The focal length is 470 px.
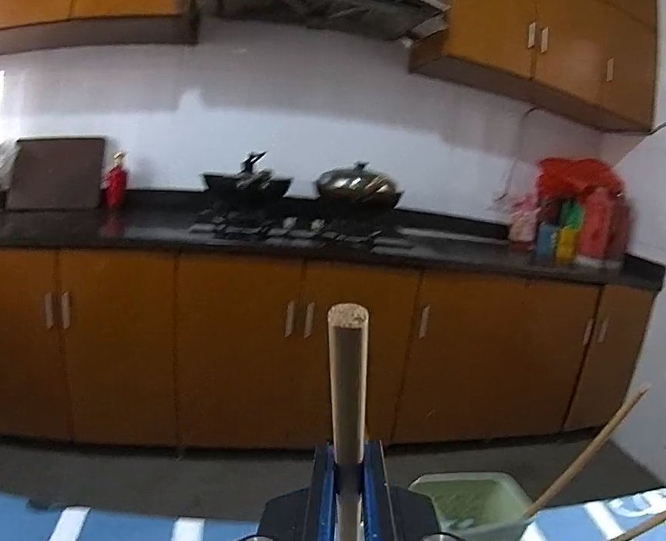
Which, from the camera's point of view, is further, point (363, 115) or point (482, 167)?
point (482, 167)

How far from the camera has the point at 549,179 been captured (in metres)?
2.02

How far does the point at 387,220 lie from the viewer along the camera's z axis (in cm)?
201.1

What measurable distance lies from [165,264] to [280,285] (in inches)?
13.68

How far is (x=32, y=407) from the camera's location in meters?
1.31

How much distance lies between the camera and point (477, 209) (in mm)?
2088

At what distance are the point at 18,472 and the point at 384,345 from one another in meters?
1.33

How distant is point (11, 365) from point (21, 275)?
1.027 ft

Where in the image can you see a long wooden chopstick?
[348,376]

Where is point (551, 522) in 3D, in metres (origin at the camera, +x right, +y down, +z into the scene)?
(0.276, 0.308, 0.485)

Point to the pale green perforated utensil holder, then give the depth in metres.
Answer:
[469, 513], 0.351 metres

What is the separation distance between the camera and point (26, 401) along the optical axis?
4.270 feet

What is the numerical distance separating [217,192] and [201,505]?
39.41 inches

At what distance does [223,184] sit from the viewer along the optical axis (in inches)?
59.02

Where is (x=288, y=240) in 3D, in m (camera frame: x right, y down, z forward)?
(-0.133, -0.092, 1.430)

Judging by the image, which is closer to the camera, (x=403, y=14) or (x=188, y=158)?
(x=403, y=14)

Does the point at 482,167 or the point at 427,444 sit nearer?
the point at 427,444

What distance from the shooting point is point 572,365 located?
1715 mm

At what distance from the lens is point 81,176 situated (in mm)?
1658
